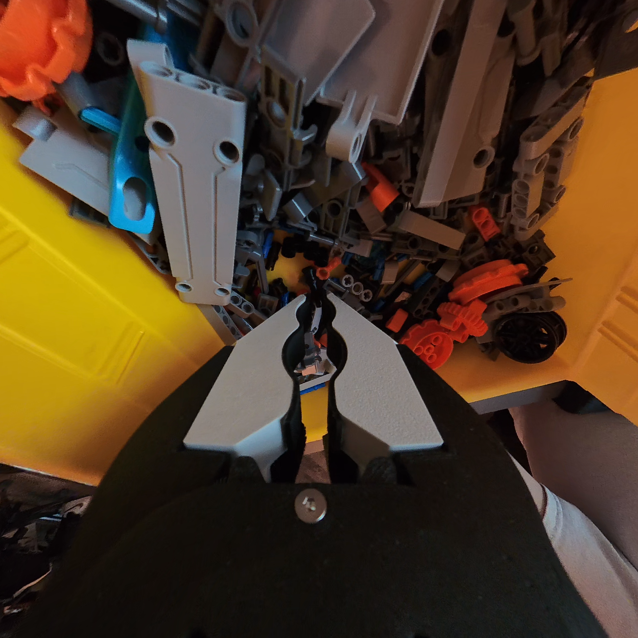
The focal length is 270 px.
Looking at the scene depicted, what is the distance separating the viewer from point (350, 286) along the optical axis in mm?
157

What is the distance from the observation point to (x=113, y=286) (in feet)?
0.328

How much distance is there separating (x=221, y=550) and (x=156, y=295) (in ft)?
0.338

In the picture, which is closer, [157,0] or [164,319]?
[157,0]

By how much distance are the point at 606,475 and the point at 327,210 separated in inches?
14.54

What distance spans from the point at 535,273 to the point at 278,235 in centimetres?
14.2

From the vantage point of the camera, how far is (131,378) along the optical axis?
9.9 cm

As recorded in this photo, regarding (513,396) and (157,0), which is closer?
(157,0)

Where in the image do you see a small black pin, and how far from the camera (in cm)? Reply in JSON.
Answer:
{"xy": [314, 281], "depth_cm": 14.9}

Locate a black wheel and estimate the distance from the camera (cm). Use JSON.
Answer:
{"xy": [528, 335], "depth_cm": 15.6}

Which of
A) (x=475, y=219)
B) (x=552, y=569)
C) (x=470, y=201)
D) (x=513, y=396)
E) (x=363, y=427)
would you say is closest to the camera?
(x=552, y=569)

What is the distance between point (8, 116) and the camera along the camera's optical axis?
81 millimetres

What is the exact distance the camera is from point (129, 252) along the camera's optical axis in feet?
0.360

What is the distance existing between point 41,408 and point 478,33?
0.148 m

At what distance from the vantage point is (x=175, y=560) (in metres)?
0.044

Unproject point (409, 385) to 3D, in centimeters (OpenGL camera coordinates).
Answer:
(2.7, -2.0, -8.0)

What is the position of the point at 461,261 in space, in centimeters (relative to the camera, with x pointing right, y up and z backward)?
(7.9, 3.2, -14.8)

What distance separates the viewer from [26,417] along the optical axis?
7.0 cm

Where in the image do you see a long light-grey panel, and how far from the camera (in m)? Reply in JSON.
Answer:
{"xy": [193, 193], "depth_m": 0.082}

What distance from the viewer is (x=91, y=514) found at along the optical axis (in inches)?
2.07

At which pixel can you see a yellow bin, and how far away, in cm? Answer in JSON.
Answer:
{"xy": [69, 310], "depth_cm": 8.5}
